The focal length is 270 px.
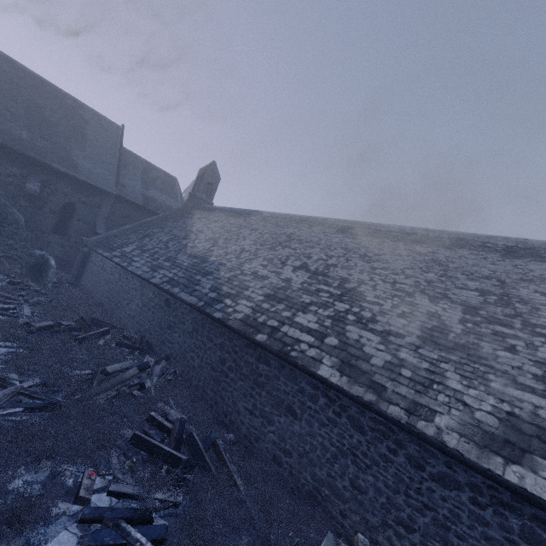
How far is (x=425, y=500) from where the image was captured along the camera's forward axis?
4.75 metres

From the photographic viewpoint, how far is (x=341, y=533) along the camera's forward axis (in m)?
5.39

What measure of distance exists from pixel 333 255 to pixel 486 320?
18.8 ft

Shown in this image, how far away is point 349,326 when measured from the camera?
7547 millimetres

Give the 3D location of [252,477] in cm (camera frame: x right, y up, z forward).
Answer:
(-45, -443, 592)

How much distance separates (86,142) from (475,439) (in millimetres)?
27391

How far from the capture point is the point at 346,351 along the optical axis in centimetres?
679

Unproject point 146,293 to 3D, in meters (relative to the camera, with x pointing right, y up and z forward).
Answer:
(-5.86, -0.97, 12.62)

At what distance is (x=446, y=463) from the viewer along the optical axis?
4.70 m

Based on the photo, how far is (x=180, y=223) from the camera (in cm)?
1958

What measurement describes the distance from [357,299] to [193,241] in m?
10.6

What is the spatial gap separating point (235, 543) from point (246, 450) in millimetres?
2152

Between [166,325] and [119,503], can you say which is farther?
[166,325]

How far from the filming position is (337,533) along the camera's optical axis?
5.35m

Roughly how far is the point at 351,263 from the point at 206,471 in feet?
26.7

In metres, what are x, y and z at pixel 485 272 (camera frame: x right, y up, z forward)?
(6.96, 0.01, 8.93)

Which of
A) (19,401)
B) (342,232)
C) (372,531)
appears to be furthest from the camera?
(342,232)

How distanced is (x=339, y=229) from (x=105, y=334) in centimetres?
1172

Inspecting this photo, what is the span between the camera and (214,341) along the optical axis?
9016mm

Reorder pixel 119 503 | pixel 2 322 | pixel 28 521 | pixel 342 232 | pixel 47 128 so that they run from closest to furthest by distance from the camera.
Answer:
pixel 28 521 < pixel 119 503 < pixel 2 322 < pixel 342 232 < pixel 47 128

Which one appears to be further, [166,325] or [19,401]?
[166,325]

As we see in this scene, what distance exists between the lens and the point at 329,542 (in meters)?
4.95

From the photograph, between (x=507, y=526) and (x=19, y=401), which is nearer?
(x=507, y=526)
